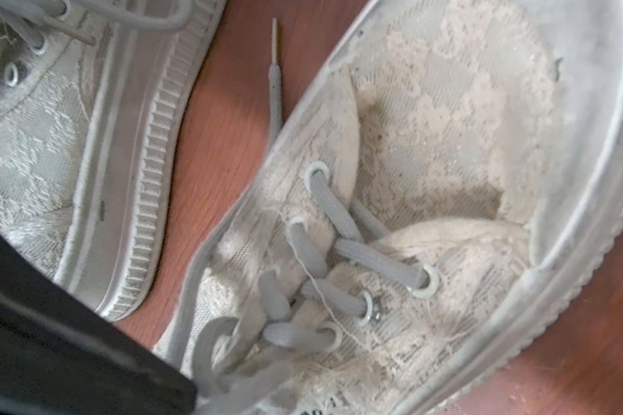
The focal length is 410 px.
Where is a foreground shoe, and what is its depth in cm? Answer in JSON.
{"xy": [426, 219], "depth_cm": 11.3}
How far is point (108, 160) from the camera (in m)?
0.177
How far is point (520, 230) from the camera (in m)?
0.097
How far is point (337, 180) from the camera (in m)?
0.114
